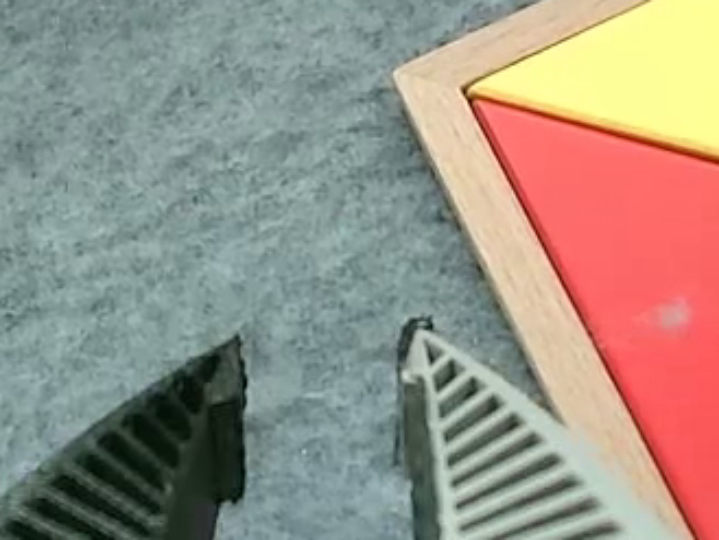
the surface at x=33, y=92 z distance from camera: 20.9 cm
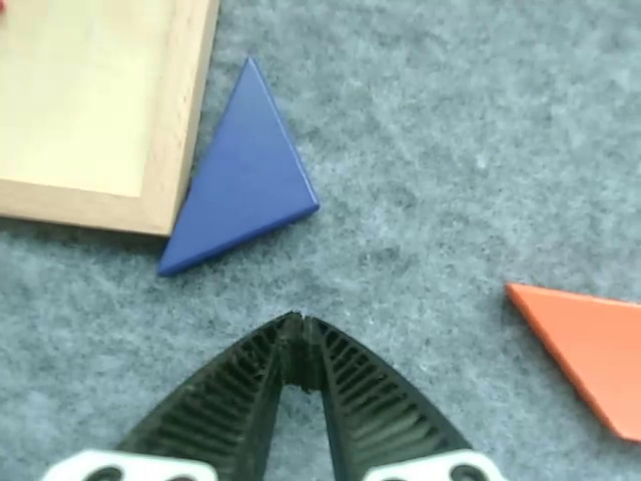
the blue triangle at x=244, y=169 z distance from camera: 12.4 cm
